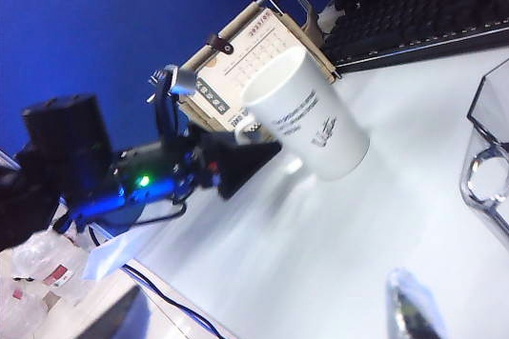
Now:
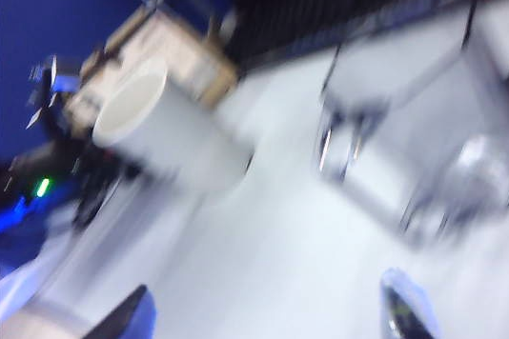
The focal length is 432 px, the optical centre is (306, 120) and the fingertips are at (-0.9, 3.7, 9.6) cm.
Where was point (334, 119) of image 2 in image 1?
[483, 149]
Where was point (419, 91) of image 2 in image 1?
out of view
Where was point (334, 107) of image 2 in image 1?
[485, 139]
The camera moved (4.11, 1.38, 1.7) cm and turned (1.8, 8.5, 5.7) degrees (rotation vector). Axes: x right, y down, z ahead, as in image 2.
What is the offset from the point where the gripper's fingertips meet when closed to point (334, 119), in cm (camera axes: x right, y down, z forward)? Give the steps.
Same point in image 1: (483, 149)
Lens distortion: small
Corrected for the turn = (483, 149) rotated by (-1.8, -8.5, -5.7) degrees = (415, 147)
Shift in x = 415 - 334 = 81 px
Pixels from centre = 415 - 306 = 109 px
Depth = (focal length · move right - pixels from centre · move ahead) / shift = (432 · 4.11 - 109 · 1.7) / 81 = (1775.52 - 185.3) / 81 = 1590.22 / 81 = 19.6 cm
Right of the camera = (x - centre x) · depth / focal length = (334 - 306) · 19.6 / 432 = 1.3 cm
Down from the camera = (y - centre y) · depth / focal length = (119 - 120) · 19.6 / 432 = 0.0 cm
From the fingertips = (right, down, depth) - fingertips = (1.3, 0.0, 19.6) - (-0.9, 3.7, 9.6) = (2.2, -3.7, 10.0) cm
Between the fingers? no
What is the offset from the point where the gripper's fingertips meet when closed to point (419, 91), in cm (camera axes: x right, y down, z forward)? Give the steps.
Same point in image 1: out of view, so can't triangulate
Estimated depth ≈ 17.6 cm
Right of the camera = (x - centre x) · depth / focal length = (419 - 306) · 17.6 / 432 = 4.6 cm
Down from the camera = (y - centre y) · depth / focal length = (91 - 120) · 17.6 / 432 = -1.2 cm
From the fingertips = (right, down, depth) - fingertips = (4.6, -1.2, 17.6) - (-0.9, 3.7, 9.6) = (5.5, -4.9, 8.0) cm
Between the fingers? no
